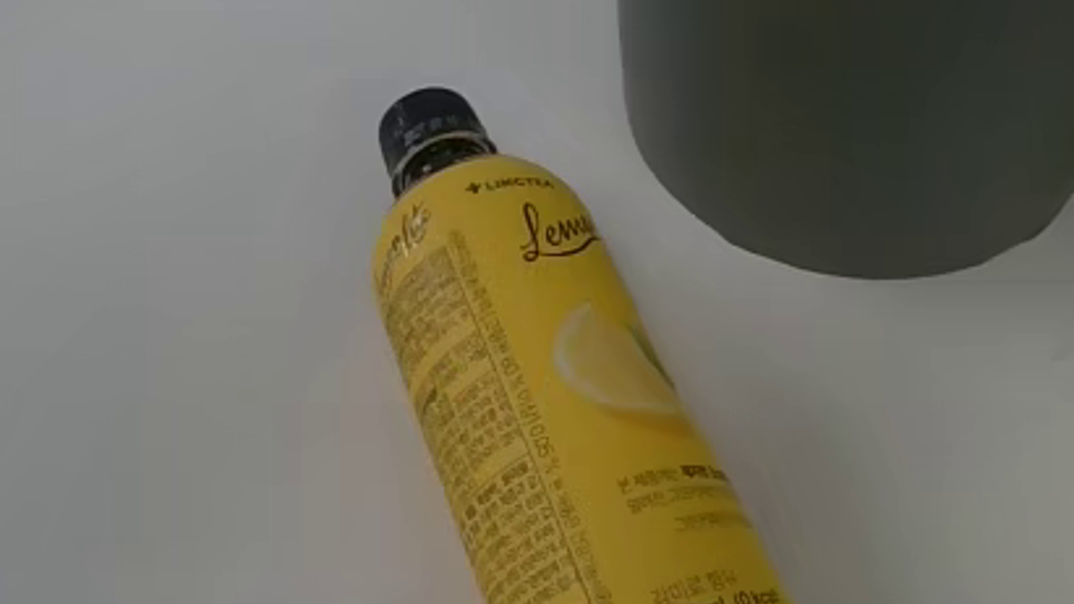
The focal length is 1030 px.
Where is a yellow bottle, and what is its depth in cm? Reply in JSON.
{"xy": [628, 602], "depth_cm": 20.2}
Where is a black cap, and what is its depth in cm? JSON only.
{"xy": [403, 132], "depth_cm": 28.9}
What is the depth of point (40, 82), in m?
0.365
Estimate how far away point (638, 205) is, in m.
0.332
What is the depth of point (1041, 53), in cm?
23.1
